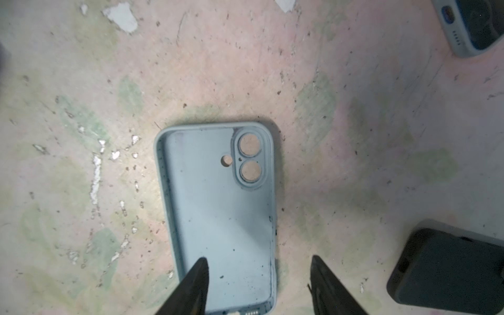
| measured depth of the phone at (462, 17) | 12.0 centimetres |
| distance from fingertips to the light blue case at (219, 209) | 5.0 centimetres |
| left/right shift for the phone at (462, 17) | Right by 14.1 centimetres |
| Hand cam up/down from the gripper's centerline for the phone at (462, 17) | Up |
